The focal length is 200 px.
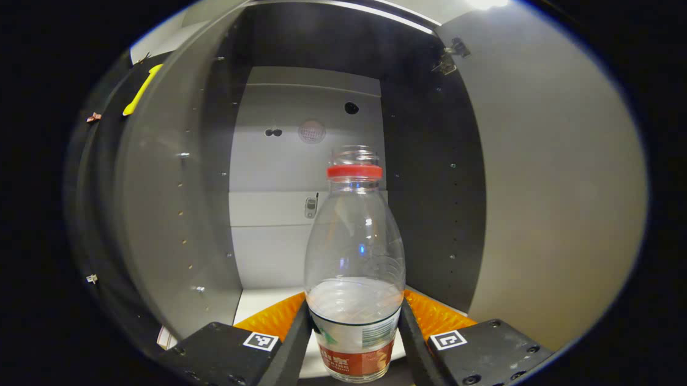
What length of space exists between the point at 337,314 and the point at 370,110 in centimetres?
50.0

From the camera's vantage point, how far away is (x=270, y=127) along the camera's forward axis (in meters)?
0.385

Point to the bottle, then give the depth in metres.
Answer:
[354,263], 0.090 metres

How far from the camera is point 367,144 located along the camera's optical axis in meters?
0.453

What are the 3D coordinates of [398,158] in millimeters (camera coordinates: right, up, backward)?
(120, 86, -412)

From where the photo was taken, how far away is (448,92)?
0.823 ft

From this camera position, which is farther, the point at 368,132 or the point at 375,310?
the point at 368,132

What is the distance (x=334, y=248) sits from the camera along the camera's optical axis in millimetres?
94

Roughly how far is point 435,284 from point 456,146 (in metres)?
0.273

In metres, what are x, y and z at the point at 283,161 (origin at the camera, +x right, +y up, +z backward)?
(-0.125, 0.074, -0.388)

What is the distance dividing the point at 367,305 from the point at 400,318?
3.8cm

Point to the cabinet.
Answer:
[165,220]

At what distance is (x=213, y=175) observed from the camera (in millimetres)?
259

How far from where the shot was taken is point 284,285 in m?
0.373

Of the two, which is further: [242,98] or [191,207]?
[242,98]

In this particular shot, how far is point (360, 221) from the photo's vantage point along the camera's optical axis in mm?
97

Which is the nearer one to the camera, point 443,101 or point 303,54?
point 443,101

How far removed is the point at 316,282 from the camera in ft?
0.314

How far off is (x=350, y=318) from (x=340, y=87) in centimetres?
53.1
